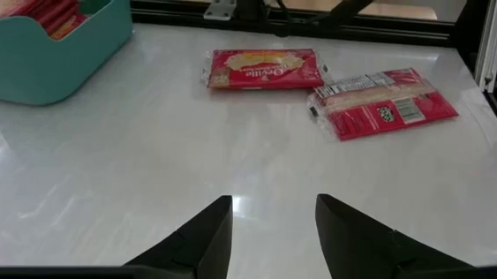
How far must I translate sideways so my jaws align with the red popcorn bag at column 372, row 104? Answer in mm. 148 millimetres to the right
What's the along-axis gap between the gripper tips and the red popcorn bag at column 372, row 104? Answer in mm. 271 millimetres
